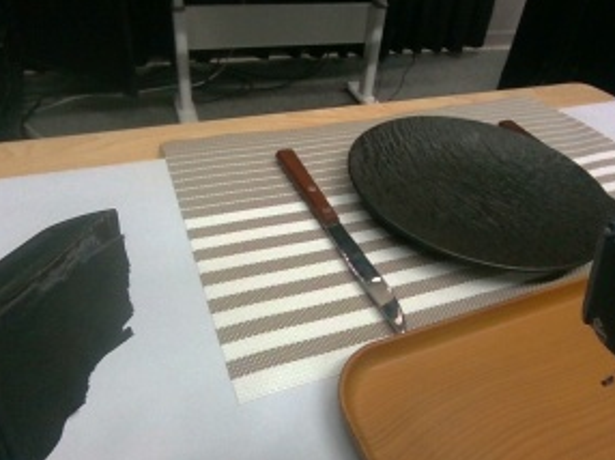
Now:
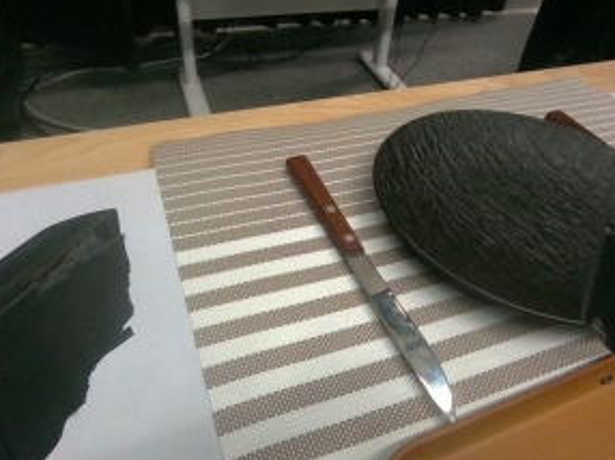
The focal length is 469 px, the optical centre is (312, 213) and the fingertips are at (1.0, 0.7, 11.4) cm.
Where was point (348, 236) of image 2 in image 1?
[326, 209]
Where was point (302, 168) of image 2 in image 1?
[289, 159]
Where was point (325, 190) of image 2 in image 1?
[309, 175]
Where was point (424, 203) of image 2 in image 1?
[390, 185]
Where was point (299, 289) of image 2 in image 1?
[285, 247]
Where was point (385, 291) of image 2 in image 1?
[356, 249]
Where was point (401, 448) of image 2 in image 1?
[356, 352]
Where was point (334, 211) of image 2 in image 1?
[315, 191]
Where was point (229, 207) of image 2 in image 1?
[227, 188]
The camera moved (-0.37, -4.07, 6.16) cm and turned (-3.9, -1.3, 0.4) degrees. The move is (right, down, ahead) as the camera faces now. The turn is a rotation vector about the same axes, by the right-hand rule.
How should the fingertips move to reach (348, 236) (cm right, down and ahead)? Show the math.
Same point in image 1: (326, 209)
Lens distortion: small
Without the rotation = (326, 209) rotated by (3.9, 1.3, -0.4) degrees = (337, 177)
Disparity in y = 177 - 236 = -59 px
Pixels from centre = 177 - 213 = -36 px
Depth = (focal length * move down - pixels from centre * move ahead) / disparity = (469 * (-4.07) - (-36) * 6.16) / (-59) = (-1908.83 - (-221.76)) / (-59) = -1687.07 / (-59) = 28.6 cm
Right of the camera = (x - centre x) * depth / focal length = (348 - 312) * 28.6 / 469 = 2.2 cm
Down from the camera = (y - centre y) * depth / focal length = (236 - 213) * 28.6 / 469 = 1.4 cm
From the fingertips = (right, down, depth) - fingertips = (2.2, 1.4, 28.6) - (1.0, 0.7, 11.4) = (1.2, 0.7, 17.2) cm
Between the fingers? no
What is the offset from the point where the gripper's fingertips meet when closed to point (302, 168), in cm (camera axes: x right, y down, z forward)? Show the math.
Same point in image 1: (289, 159)
Lens distortion: small
Without the rotation = (289, 159) rotated by (3.9, 1.3, -0.4) degrees = (299, 127)
Disparity in y = 127 - 168 = -41 px
Pixels from centre = 127 - 213 = -86 px
Depth = (focal length * move down - pixels from centre * move ahead) / disparity = (469 * (-4.07) - (-86) * 6.16) / (-41) = (-1908.83 - (-529.76)) / (-41) = -1379.07 / (-41) = 33.6 cm
Right of the camera = (x - centre x) * depth / focal length = (302 - 312) * 33.6 / 469 = -0.7 cm
Down from the camera = (y - centre y) * depth / focal length = (168 - 213) * 33.6 / 469 = -3.2 cm
From the fingertips = (right, down, depth) - fingertips = (-0.7, -3.2, 33.6) - (1.0, 0.7, 11.4) = (-1.7, -3.9, 22.2) cm
Between the fingers? no
